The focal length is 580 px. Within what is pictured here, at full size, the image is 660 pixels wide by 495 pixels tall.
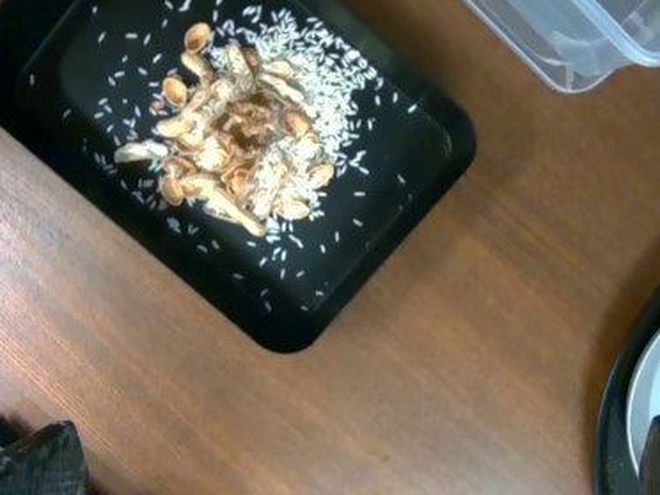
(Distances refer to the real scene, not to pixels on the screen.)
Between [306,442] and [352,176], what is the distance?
0.186m

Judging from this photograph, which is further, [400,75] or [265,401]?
[265,401]

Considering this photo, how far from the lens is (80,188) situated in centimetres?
37.4

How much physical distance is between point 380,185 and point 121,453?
26.0 cm

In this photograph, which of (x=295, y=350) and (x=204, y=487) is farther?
(x=204, y=487)

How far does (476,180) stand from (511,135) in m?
0.037

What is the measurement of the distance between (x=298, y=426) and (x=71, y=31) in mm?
302

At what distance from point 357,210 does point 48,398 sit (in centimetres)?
25.2

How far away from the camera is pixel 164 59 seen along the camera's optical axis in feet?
1.244

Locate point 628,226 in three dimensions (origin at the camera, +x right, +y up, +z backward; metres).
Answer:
(0.199, 0.014, -0.370)

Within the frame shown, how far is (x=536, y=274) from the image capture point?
1.239ft

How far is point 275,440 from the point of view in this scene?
1.324ft

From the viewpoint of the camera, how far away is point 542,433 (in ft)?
1.273

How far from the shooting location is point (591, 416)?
0.384m

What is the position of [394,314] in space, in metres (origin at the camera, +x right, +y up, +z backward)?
(0.044, -0.046, -0.388)

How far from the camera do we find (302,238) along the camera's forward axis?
385mm

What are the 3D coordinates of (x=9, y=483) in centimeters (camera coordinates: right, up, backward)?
(-4.2, -3.1, -7.9)

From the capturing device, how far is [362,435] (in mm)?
398

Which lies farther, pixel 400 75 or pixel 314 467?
pixel 314 467

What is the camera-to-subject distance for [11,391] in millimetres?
415

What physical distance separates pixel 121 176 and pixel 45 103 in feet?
0.225
